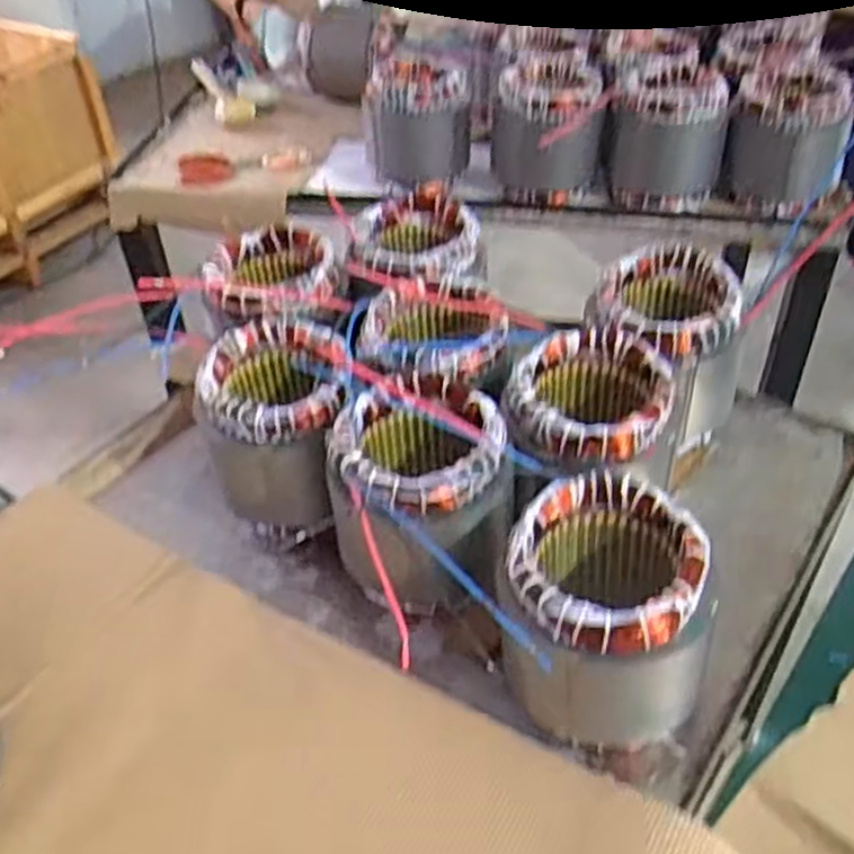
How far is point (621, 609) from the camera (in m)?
0.598
